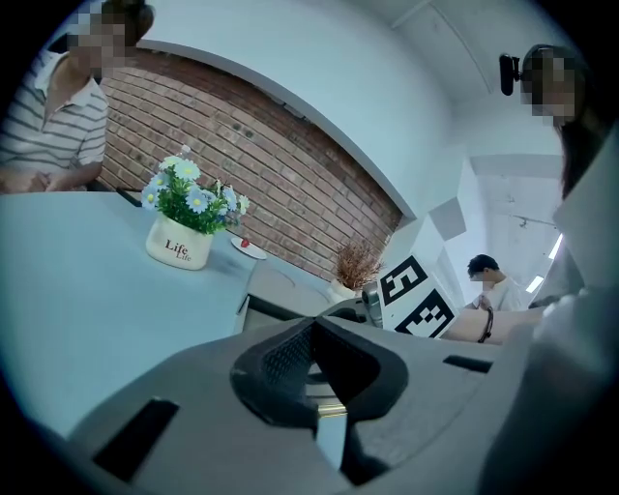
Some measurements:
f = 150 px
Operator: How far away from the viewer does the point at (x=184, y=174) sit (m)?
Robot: 0.151 meters.
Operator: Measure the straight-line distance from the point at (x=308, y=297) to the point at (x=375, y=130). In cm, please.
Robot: Best guess: 87.0 centimeters.
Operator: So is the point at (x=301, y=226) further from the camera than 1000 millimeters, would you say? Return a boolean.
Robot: false
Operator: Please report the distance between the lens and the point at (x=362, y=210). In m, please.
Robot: Somewhere near 0.851 meters.
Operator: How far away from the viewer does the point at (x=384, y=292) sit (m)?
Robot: The camera is 0.149 meters from the point at (x=384, y=292).
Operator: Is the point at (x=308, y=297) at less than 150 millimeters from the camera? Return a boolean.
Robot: false
